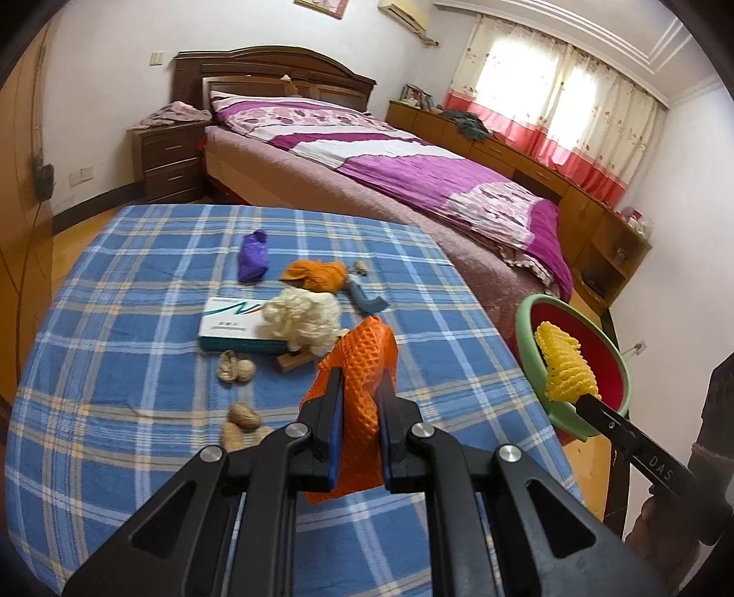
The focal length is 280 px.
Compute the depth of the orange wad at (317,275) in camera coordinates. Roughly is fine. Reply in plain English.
The distance from the camera to the orange wad at (317,275) is 0.29 meters.
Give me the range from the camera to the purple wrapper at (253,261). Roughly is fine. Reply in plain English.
The photo places the purple wrapper at (253,261) at a depth of 0.29 meters.
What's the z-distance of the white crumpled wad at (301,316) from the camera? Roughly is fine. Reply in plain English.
Along the camera's viewing axis, the white crumpled wad at (301,316) is 0.21 meters out.
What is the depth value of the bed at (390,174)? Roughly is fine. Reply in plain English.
The distance between the lens and the bed at (390,174) is 0.93 meters.
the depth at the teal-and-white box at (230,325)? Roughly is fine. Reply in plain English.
In camera coordinates, the teal-and-white box at (230,325) has a depth of 0.22 meters.
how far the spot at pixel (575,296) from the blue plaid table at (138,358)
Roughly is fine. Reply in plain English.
Between the spot at pixel (575,296) and the blue plaid table at (138,358), the distance is 2.65 meters.
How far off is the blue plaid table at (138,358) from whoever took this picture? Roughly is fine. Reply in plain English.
The camera's distance to the blue plaid table at (138,358) comes out to 0.18 meters.
